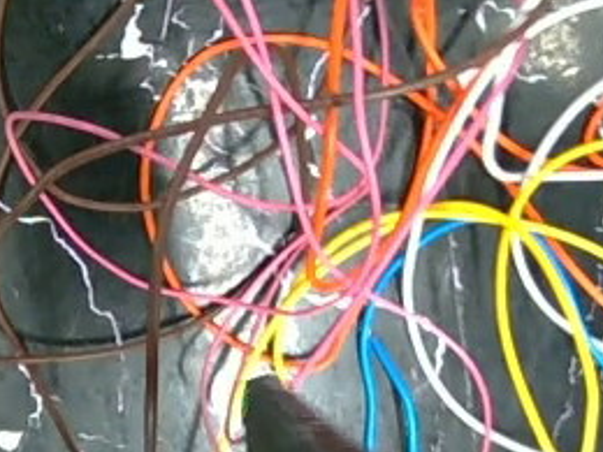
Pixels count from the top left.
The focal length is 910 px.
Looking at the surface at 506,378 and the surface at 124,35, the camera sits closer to the surface at 124,35.
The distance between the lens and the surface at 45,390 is 21 centimetres.
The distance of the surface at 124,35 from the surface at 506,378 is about 13 centimetres.
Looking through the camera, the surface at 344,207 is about 21 centimetres away.
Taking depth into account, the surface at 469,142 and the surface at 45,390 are 11 centimetres apart.
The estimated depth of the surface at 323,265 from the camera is 21 centimetres.
